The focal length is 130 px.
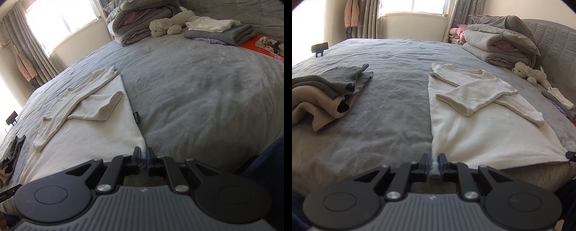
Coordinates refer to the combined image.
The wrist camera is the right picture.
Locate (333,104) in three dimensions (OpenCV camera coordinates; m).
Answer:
(-0.155, -0.033, 0.165)

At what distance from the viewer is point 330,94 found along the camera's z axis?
164mm

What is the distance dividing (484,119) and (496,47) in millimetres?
837

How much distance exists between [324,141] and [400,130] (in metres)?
0.13

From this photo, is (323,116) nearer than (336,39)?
Yes

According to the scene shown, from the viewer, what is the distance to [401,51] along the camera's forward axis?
2.390 ft

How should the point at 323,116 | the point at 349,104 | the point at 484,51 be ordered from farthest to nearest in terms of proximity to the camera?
the point at 484,51 → the point at 349,104 → the point at 323,116

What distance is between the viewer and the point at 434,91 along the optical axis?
0.31 metres

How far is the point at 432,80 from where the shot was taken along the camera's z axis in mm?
362

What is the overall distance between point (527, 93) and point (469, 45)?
846 millimetres

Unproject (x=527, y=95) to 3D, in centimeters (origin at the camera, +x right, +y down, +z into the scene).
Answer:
(44.6, -13.8, 48.8)

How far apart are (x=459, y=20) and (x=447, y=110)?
261.5 centimetres

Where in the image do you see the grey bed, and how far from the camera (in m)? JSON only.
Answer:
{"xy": [380, 115], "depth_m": 0.226}

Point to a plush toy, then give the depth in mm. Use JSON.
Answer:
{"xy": [529, 72], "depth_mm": 663}

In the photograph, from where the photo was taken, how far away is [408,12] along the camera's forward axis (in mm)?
1865

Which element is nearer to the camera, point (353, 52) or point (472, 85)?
point (472, 85)

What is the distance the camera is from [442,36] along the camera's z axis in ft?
7.29

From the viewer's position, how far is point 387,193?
0.200 feet

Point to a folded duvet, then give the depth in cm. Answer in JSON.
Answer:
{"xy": [501, 44], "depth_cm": 74.0}

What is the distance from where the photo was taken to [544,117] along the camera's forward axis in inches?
13.43
